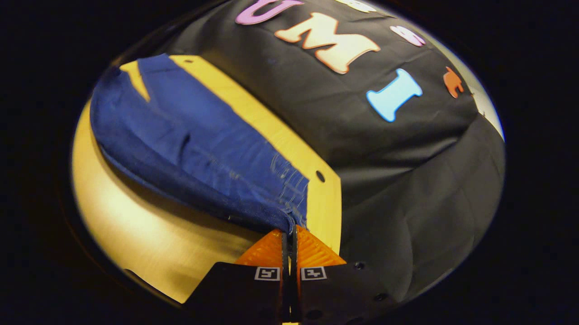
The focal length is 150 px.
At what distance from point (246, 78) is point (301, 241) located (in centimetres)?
66.6

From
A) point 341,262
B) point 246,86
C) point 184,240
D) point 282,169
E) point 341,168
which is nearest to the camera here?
point 341,262

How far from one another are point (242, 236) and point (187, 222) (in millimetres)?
88

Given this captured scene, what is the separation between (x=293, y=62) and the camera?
421mm

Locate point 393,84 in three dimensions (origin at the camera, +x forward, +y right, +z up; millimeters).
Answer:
(358, 394, 357)

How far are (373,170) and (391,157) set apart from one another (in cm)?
12.3

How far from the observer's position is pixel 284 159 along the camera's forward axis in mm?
415

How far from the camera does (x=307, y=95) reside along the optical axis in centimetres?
49.6

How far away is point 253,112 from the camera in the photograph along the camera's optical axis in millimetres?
462

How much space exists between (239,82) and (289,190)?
0.560m

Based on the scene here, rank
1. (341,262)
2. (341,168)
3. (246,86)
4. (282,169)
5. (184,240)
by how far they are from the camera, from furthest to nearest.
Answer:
(341,168)
(246,86)
(282,169)
(184,240)
(341,262)

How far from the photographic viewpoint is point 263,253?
0.298ft

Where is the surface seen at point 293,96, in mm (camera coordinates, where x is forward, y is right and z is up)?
(512, 14, 311)

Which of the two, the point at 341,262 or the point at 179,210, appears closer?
the point at 341,262

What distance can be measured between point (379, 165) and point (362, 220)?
15.26 inches

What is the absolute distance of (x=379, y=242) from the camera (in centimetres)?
55.5

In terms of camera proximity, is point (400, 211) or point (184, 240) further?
point (400, 211)

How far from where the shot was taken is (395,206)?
607 mm

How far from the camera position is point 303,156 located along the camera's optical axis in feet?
1.756

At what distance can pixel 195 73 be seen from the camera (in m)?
0.376

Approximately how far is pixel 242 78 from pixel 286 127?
0.331 meters

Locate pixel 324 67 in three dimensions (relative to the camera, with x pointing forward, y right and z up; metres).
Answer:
(0.407, 0.127, 0.413)
